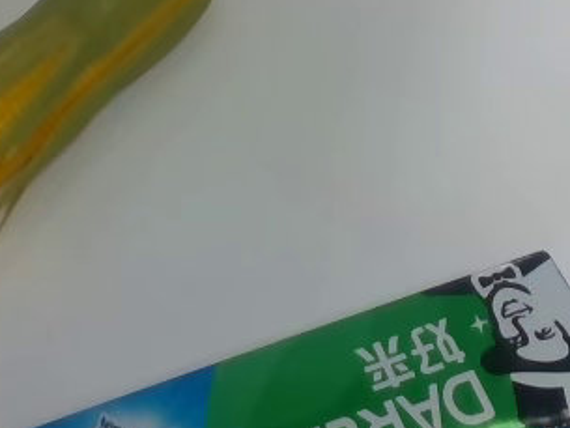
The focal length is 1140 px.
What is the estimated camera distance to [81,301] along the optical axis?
1.362 ft

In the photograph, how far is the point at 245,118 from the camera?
1.525ft

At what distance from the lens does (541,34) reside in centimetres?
49.9

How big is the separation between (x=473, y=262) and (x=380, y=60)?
103 millimetres

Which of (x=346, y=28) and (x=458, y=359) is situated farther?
(x=346, y=28)

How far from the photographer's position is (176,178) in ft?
1.47

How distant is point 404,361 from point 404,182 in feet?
0.36

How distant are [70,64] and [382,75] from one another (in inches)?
5.31

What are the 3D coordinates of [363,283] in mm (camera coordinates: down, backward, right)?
(25, -425, 29)

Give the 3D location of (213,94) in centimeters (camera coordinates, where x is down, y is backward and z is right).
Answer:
(-5.0, -47.1, -3.0)

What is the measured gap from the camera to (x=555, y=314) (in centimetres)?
36.9

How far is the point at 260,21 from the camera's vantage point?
1.624ft

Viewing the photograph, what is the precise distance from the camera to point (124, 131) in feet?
1.50

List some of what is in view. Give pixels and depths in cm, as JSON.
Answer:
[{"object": "corn", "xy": [25, 86], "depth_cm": 41.3}]

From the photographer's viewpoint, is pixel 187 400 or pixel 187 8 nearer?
pixel 187 400

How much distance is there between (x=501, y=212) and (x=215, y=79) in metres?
0.13

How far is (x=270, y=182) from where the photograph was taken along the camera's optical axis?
0.45 meters

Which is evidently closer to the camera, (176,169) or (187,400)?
(187,400)
